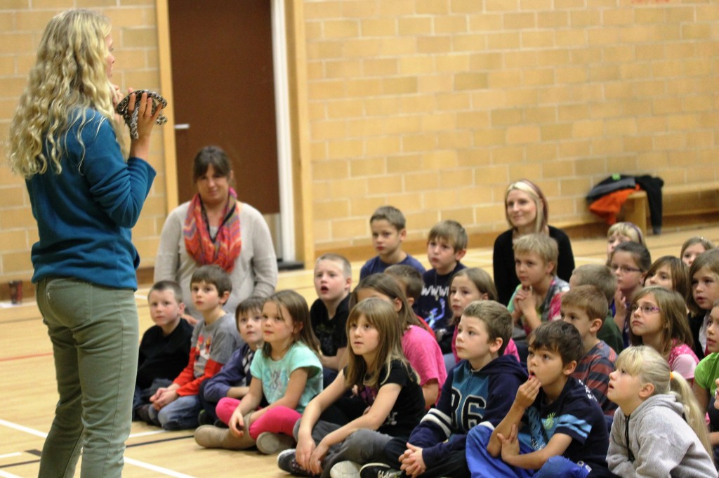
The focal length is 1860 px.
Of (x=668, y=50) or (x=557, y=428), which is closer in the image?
(x=557, y=428)

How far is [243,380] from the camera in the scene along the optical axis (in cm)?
775

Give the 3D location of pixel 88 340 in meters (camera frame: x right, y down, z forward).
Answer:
(-0.64, 0.24, 4.41)

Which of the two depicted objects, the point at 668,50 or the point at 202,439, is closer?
the point at 202,439

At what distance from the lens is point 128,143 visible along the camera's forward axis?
45.1 feet

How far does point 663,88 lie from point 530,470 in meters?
12.2

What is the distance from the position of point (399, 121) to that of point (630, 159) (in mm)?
2735

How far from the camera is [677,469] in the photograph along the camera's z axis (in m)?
4.90

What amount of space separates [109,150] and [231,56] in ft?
33.5

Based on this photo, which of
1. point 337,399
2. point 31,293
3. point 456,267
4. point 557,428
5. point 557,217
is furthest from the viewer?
point 557,217

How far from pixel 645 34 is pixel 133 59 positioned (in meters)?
5.48

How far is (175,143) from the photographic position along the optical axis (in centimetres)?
1421

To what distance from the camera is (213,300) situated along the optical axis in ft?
26.2

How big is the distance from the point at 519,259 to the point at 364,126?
7.81 metres

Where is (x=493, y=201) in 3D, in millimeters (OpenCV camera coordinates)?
(1165, -324, 16225)

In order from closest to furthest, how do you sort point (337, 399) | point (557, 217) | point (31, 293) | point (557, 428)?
point (557, 428) < point (337, 399) < point (31, 293) < point (557, 217)

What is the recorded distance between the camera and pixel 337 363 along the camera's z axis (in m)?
7.55

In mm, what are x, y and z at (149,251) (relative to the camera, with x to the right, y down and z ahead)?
(-1581, 95, 14049)

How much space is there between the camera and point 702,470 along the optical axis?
488 cm

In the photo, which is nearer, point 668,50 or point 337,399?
point 337,399

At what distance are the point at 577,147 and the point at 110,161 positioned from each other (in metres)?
12.6

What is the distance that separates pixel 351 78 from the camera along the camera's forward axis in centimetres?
1515

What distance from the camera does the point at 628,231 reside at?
870 cm
